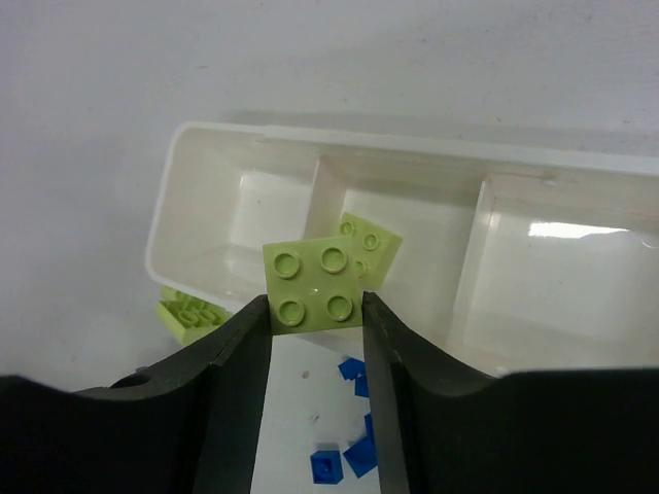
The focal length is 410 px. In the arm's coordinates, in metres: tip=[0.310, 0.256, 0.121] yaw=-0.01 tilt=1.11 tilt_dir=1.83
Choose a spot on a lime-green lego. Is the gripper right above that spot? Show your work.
Lime-green lego: at (314, 292)
Where the gripper would land: (317, 302)
Offset right in the image ~ 0.006 m
Offset up in the image ~ 0.002 m
Image right, in the arm's axes = (cos(yaw), sin(yaw)) = (cos(-0.01), sin(-0.01)) = (1.000, -0.010)
Image up, in the arm's axes = (-sin(yaw), cos(yaw)) = (0.010, 1.000)
Move = offset right * image right + offset up * image up = 0.006 * (1.000, -0.010) + 0.002 * (0.010, 1.000) = (0.006, 0.002) m
Target = tip + move = (0.310, 0.256) + (0.006, 0.002) = (0.316, 0.258) m
Distance to move = sqrt(0.006**2 + 0.002**2) = 0.006 m
Lined up (within 0.02 m)? 0.006 < 0.02, so yes
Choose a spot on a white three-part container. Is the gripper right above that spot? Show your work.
White three-part container: at (525, 268)
Where the gripper would land: (317, 302)
Offset right in the image ~ 0.065 m
Offset up in the image ~ 0.018 m
Image right, in the arm's axes = (cos(yaw), sin(yaw)) = (cos(-0.01), sin(-0.01)) = (1.000, -0.010)
Image up, in the arm's axes = (-sin(yaw), cos(yaw)) = (0.010, 1.000)
Move = offset right * image right + offset up * image up = 0.065 * (1.000, -0.010) + 0.018 * (0.010, 1.000) = (0.065, 0.017) m
Target = tip + move = (0.310, 0.256) + (0.065, 0.017) = (0.375, 0.273) m
Distance to move = sqrt(0.065**2 + 0.017**2) = 0.067 m
Lined up (within 0.02 m)? 0.067 >= 0.02, so no
